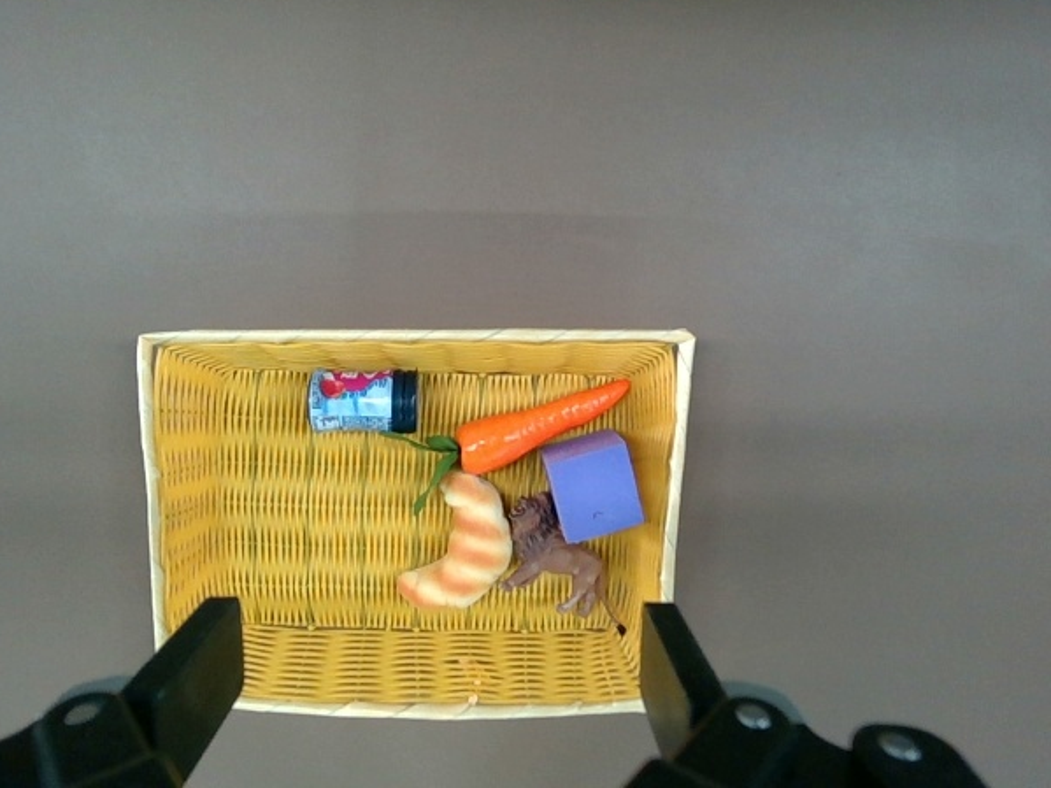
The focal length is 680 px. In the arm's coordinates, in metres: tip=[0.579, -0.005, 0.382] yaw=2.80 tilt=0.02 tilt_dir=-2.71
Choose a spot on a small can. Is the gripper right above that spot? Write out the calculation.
Small can: pixel (351, 401)
Spot straight below the gripper: (470, 394)
Error right in the picture ≈ -0.086 m
Error up in the picture ≈ 0.003 m
Picture right, in the arm's axes = (cos(yaw), sin(yaw)) = (cos(2.80), sin(2.80)) = (-0.942, 0.335)
Picture up, in the arm's axes = (-sin(yaw), cos(yaw)) = (-0.335, -0.942)
Move = error right × picture right + error up × picture up = -0.086 × (-0.942, 0.335) + 0.003 × (-0.335, -0.942) = (0.080, -0.032) m
Goal = tip + move = (0.579, -0.005) + (0.080, -0.032) = (0.659, -0.037) m
Length of the move = √(0.080² + (-0.032)²) = 0.086 m
Lined up (within 0.02 m)? 0.086 ≥ 0.02, so no
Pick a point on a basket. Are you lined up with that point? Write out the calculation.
Basket: pixel (285, 516)
Spot straight below the gripper: (470, 394)
Error right in the picture ≈ -0.153 m
Error up in the picture ≈ -0.098 m
Picture right, in the arm's axes = (cos(yaw), sin(yaw)) = (cos(2.80), sin(2.80)) = (-0.942, 0.335)
Picture up, in the arm's axes = (-sin(yaw), cos(yaw)) = (-0.335, -0.942)
Move = error right × picture right + error up × picture up = -0.153 × (-0.942, 0.335) + (-0.098) × (-0.335, -0.942) = (0.177, 0.041) m
Goal = tip + move = (0.579, -0.005) + (0.177, 0.041) = (0.756, 0.036) m
Length of the move = √(0.177² + 0.041²) = 0.182 m
Lined up (within 0.02 m)? 0.182 ≥ 0.02, so no
